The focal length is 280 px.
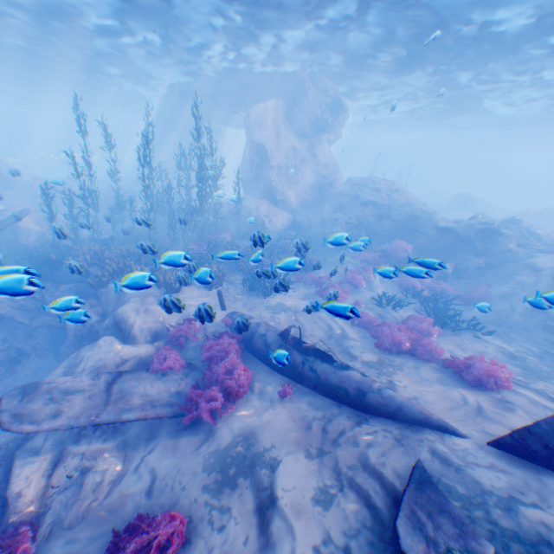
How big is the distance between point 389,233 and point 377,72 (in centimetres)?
1208

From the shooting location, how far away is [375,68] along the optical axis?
19.5m

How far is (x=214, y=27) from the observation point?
15.4 metres

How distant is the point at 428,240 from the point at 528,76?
1368 centimetres

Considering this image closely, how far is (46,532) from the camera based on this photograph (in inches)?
194

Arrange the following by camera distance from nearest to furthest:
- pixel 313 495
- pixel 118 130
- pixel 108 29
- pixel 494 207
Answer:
pixel 313 495 → pixel 108 29 → pixel 494 207 → pixel 118 130

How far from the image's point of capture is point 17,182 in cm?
2380

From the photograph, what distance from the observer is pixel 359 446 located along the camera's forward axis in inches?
202

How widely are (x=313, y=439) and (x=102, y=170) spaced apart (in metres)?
73.8

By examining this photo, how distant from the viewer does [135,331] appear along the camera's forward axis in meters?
9.59

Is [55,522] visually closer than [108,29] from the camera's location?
Yes

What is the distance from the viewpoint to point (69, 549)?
4477 millimetres

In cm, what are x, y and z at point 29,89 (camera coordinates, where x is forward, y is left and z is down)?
(3634, 3243, -2459)

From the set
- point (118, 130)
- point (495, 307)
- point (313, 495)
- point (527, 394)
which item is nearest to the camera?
point (313, 495)

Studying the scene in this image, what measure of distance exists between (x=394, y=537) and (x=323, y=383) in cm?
356

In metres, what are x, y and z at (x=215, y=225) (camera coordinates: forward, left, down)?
(18.06, 4.04, -3.36)

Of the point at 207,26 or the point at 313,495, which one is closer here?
the point at 313,495

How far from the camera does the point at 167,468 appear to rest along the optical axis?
5.52 metres

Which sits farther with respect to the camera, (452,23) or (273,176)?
(273,176)

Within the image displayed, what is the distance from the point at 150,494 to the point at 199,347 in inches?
180

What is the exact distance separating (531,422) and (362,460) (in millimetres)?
2695

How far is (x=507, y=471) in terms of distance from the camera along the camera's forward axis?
419cm

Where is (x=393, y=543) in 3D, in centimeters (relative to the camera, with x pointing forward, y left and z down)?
(351, -147, 337)
